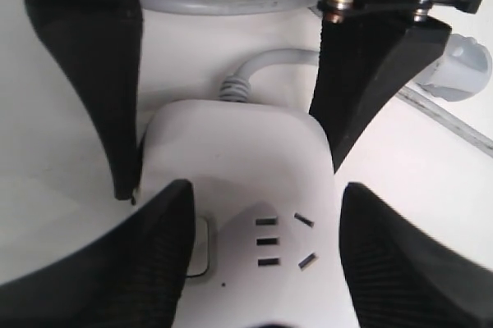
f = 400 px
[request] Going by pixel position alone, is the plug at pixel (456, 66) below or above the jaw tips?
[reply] above
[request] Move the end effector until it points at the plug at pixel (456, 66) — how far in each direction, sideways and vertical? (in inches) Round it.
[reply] right by 4 / up by 1
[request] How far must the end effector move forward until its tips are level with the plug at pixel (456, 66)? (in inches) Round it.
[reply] 4
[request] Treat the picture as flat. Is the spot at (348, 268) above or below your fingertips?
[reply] below
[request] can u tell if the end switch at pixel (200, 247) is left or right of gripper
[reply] left
